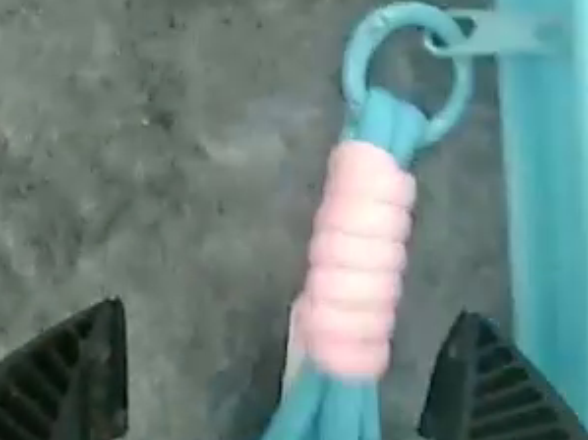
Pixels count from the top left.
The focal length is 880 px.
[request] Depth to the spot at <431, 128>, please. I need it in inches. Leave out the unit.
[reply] 6.1
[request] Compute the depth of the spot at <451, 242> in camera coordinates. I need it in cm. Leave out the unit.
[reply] 16.2
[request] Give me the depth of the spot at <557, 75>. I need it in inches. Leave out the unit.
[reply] 5.7
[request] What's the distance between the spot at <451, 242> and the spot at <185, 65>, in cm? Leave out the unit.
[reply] 5.7
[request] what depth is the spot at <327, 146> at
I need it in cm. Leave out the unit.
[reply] 15.4
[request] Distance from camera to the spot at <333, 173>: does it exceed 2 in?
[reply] Yes.
